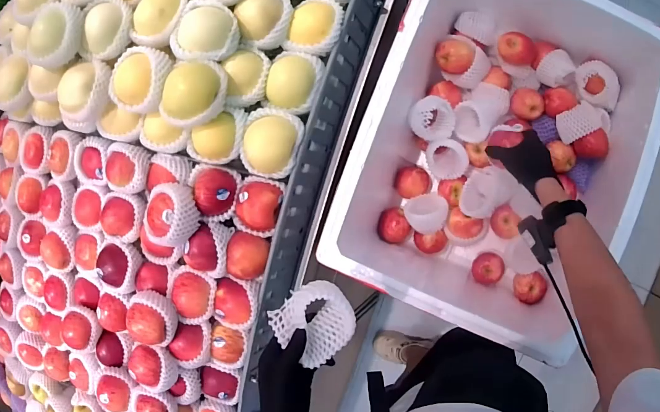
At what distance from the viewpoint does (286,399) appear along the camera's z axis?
1.312ft

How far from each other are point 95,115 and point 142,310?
31.1 centimetres

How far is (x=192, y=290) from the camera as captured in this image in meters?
0.57

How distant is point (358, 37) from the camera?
0.59 metres

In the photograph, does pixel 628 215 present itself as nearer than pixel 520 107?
Yes

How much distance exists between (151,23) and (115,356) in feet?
1.91

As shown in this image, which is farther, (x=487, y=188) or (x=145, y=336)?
(x=487, y=188)

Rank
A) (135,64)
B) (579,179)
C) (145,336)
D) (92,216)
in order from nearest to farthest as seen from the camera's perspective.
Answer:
1. (135,64)
2. (145,336)
3. (92,216)
4. (579,179)

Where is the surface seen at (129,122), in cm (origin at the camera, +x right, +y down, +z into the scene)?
(-31.5, -13.9, 53.4)

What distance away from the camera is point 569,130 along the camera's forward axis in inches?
24.42

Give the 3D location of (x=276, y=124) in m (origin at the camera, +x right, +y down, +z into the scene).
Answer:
(-0.078, -0.117, 0.536)

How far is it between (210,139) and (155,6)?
0.23 metres

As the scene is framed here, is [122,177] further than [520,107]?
No

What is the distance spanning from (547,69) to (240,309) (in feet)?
2.39

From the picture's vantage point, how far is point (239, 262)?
1.860ft

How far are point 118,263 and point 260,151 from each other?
1.046 ft

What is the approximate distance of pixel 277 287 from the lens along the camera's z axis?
0.63 metres

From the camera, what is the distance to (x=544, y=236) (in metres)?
0.47

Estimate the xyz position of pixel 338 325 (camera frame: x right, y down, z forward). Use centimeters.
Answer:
(0.9, 14.2, 43.7)

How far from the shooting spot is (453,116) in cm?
70.2

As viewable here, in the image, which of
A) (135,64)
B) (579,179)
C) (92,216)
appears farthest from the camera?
(579,179)

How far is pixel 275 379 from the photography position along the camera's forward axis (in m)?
0.40

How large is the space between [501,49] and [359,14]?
308 millimetres
